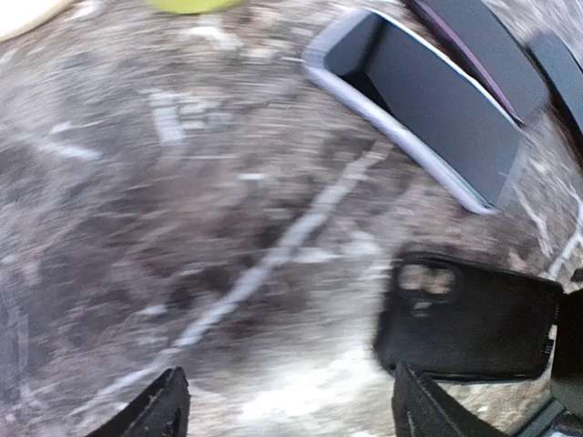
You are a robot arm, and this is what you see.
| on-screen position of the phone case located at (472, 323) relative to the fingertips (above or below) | above |
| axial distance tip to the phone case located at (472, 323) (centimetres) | 6.3 |
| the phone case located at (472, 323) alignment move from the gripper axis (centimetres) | right: 11.6, down: 4.0 |
